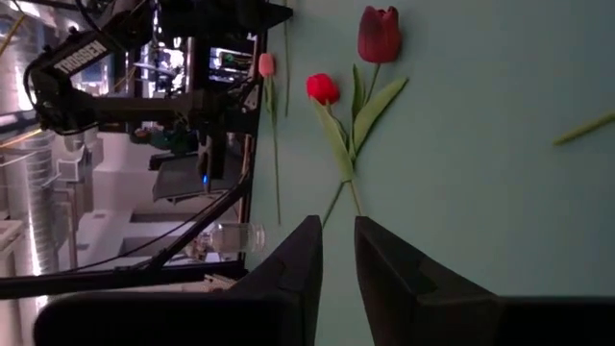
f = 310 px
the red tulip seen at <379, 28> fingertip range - 7.9 in.
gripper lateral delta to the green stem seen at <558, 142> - 4.4 in right.
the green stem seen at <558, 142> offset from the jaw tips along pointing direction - 2.1 in.
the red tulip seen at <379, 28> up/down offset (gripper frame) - 3.1 in up.
